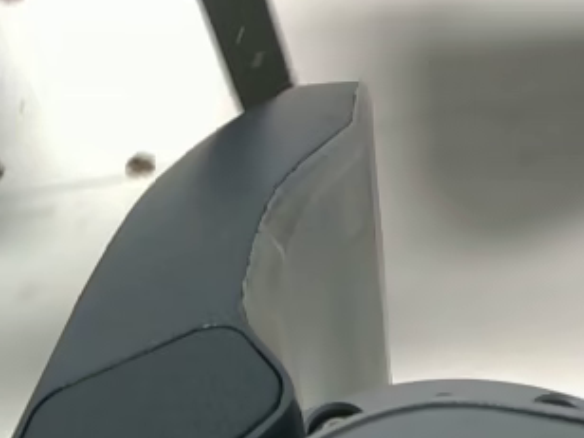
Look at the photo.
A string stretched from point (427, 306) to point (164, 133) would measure 0.122 m.
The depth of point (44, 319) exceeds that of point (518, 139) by 0.069 m.
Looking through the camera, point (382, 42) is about 0.218 m away.
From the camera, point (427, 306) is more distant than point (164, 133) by 0.046 m.
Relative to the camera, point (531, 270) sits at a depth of 0.276 m.
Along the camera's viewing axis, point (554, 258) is 0.272 m out.
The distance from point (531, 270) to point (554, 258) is 0.010 m.
